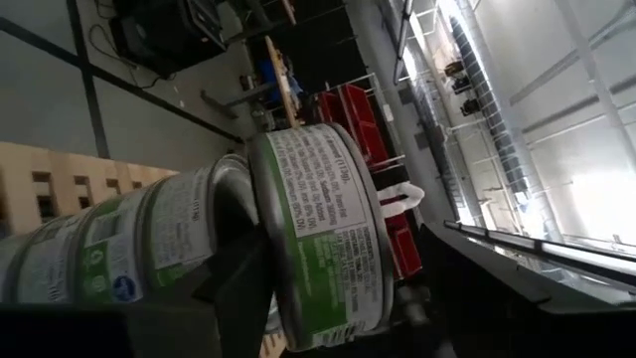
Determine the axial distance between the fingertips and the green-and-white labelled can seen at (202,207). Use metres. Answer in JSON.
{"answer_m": 0.018}
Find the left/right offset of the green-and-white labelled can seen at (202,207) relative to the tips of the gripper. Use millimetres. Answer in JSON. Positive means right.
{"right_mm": -56}
